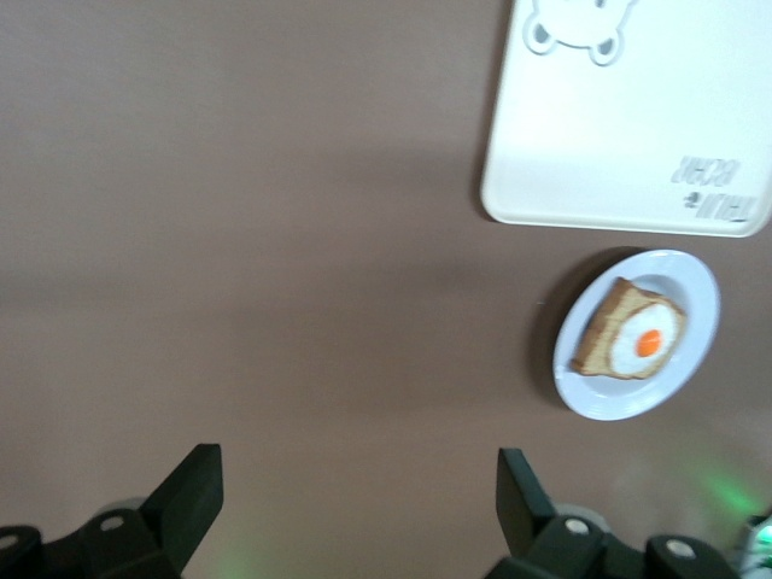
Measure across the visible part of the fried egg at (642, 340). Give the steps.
Actual span: about 9.2 cm
Opposite edges: (613, 370), (671, 312)
Apparent span = sqrt((671 - 613)^2 + (370 - 312)^2) = 82 px
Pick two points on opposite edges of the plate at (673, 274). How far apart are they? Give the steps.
Actual span: about 22.0 cm
Opposite edges: (567, 404), (705, 266)
Apparent span = sqrt((705 - 567)^2 + (404 - 266)^2) = 195 px
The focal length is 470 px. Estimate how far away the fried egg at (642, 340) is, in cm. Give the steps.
Depth = focal length * actual span / apparent span = 470 * 9.2 / 82 = 52.7 cm
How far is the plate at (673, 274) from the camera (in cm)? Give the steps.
Depth = focal length * actual span / apparent span = 470 * 22.0 / 195 = 53.0 cm
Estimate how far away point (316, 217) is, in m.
0.43
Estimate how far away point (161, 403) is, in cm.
44.9
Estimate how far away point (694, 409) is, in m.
0.66
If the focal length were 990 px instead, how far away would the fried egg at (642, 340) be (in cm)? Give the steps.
Depth = focal length * actual span / apparent span = 990 * 9.2 / 82 = 111.1 cm
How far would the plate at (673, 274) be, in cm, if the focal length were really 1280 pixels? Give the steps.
Depth = focal length * actual span / apparent span = 1280 * 22.0 / 195 = 144.4 cm
